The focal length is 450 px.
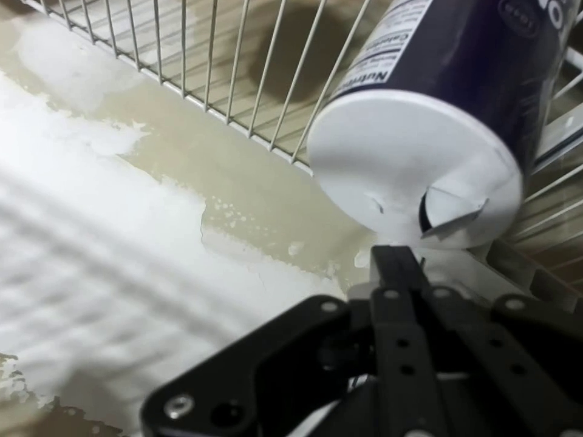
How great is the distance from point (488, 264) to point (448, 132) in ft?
0.913

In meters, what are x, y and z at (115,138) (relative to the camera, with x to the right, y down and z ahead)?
(-0.175, -0.080, 0.454)

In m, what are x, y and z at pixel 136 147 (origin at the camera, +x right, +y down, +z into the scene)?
(-0.155, -0.071, 0.456)

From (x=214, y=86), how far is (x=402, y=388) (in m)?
0.387

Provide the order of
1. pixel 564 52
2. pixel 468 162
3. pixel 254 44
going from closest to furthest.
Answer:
pixel 468 162, pixel 564 52, pixel 254 44

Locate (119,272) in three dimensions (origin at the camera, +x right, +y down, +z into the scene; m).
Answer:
(-0.154, 0.049, 0.411)

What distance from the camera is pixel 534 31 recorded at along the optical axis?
163mm

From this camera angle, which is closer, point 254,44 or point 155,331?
point 254,44

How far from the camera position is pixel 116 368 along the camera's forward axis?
0.379 m

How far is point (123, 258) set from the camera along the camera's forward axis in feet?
1.364

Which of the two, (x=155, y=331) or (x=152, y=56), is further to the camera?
(x=152, y=56)

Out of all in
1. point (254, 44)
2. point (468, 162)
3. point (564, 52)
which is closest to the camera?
point (468, 162)

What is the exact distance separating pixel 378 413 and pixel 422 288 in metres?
0.063

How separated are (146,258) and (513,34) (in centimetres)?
35.5

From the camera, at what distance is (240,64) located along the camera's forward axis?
0.383m

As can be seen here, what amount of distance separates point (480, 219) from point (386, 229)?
0.153 feet

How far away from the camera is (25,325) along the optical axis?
0.378 meters

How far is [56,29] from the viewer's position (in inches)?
18.83

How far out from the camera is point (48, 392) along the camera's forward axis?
0.363 m

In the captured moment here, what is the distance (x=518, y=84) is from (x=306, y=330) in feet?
0.369

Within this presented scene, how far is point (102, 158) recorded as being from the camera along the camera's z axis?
445 mm

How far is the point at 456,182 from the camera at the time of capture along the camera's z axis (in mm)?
157

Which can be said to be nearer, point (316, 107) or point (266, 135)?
point (316, 107)
